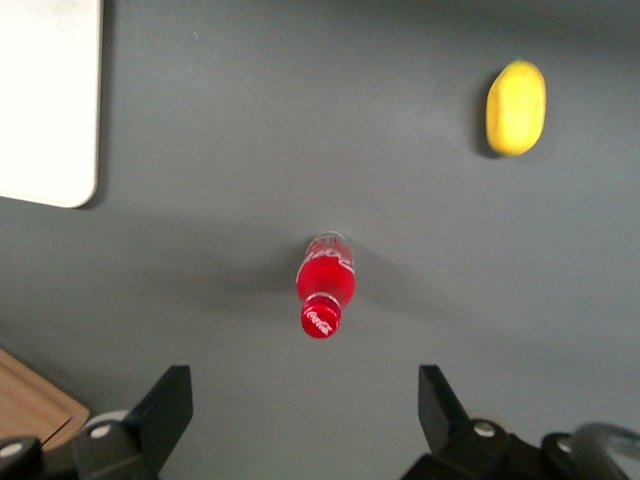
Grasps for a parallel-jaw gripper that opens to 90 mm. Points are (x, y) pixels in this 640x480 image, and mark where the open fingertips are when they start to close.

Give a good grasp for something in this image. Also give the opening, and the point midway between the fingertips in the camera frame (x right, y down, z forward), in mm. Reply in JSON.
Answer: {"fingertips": [[290, 291], [356, 298]], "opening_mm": 50, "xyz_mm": [-1, 41, 289]}

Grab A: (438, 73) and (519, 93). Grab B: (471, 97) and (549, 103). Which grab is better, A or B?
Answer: B

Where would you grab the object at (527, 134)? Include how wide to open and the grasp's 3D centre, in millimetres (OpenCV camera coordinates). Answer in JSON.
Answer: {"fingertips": [[471, 112], [546, 112]], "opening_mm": 75, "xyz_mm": [186, -129, 385]}

